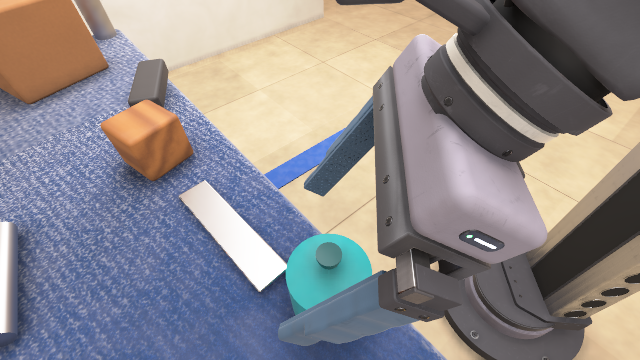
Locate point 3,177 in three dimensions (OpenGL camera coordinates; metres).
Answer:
(-0.555, 0.004, -0.529)

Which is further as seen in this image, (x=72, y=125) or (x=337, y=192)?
(x=337, y=192)

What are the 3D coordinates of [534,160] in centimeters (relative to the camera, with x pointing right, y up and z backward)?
(114.8, 10.4, -161.3)

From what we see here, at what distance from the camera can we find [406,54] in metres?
0.180

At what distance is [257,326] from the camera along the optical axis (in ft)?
1.168

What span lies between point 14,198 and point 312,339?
1.913ft

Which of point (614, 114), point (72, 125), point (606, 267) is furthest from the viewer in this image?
point (614, 114)

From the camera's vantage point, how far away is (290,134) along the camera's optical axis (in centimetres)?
180.3

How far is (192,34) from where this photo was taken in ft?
7.549

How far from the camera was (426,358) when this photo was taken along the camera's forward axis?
0.330 metres

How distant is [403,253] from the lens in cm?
12.9

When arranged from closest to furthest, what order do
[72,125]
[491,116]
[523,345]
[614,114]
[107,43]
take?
1. [491,116]
2. [72,125]
3. [107,43]
4. [523,345]
5. [614,114]

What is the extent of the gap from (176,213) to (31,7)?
22.26 inches

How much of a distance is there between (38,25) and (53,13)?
0.132 feet

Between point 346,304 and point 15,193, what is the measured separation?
0.630 metres

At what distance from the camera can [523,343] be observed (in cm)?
99.2

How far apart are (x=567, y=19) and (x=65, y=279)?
1.795 feet

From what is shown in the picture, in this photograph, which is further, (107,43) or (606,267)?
(107,43)

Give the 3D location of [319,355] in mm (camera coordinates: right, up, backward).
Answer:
(-1, -195, -334)

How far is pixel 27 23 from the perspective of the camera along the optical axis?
62.0 cm

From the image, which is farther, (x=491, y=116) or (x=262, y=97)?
(x=262, y=97)

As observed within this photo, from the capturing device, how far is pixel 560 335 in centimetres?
100.5

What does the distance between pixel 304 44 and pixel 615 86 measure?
276.5 cm
